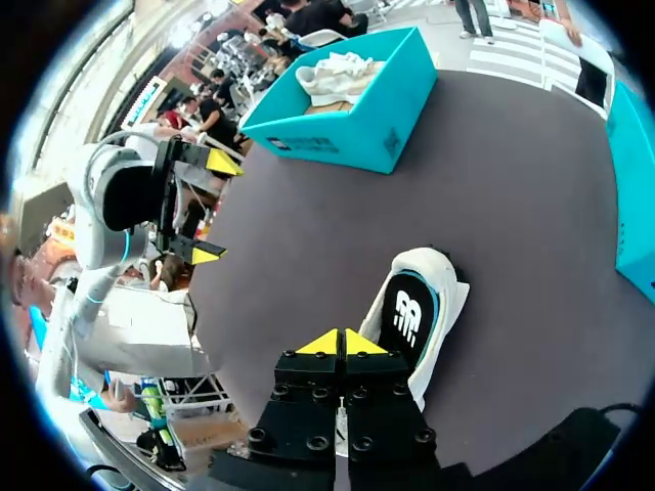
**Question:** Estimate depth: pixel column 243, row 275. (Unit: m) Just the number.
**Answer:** 0.485

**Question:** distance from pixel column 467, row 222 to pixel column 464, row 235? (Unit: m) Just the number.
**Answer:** 0.019

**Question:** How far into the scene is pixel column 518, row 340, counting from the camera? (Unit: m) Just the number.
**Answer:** 0.182

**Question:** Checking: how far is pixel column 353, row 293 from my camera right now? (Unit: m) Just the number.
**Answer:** 0.320

